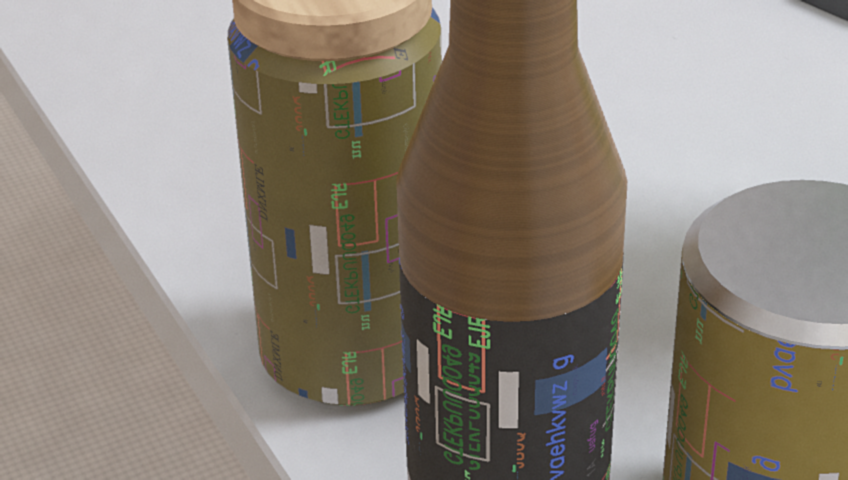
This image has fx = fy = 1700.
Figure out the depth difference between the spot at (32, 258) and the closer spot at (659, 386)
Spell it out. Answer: Fifty-seven inches
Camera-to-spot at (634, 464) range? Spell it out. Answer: Twenty-two inches
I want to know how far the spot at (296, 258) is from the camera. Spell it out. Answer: Twenty-one inches
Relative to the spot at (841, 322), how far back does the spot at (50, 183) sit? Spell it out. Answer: Sixty-seven inches
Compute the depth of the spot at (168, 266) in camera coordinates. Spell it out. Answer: Twenty-five inches
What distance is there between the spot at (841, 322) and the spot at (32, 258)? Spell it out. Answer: Sixty-six inches
